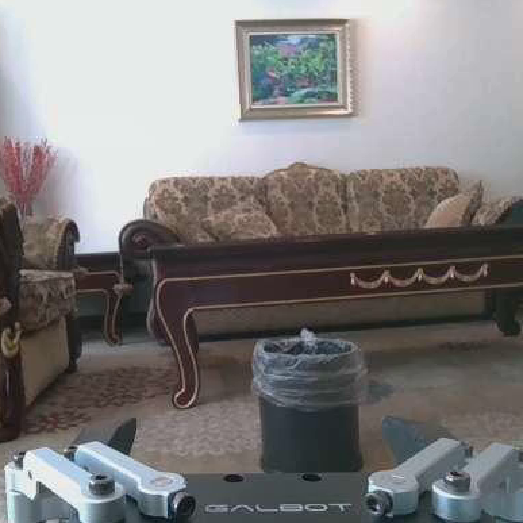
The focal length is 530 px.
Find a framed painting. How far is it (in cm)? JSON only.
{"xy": [293, 69], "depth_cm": 358.5}
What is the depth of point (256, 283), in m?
1.634
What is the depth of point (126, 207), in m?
3.598
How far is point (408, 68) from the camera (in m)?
3.652
